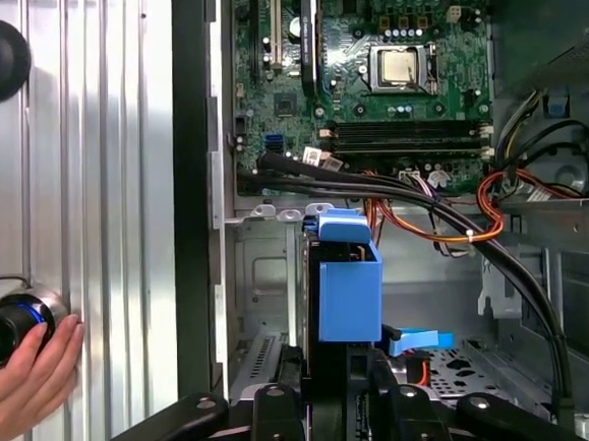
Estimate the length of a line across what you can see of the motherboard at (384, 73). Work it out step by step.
True span ~ 24.2 cm
Edge pixels: (235, 73), (487, 73)
Apparent span = 487 - 235 = 252 px
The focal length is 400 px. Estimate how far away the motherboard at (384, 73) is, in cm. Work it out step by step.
Depth = focal length * true span / apparent span = 400 * 24.2 / 252 = 38.4 cm
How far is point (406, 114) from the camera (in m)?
0.382
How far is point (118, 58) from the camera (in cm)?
40.1
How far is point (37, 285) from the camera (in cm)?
39.0
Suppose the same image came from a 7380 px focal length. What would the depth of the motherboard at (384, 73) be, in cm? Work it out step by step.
Depth = focal length * true span / apparent span = 7380 * 24.2 / 252 = 708.7 cm
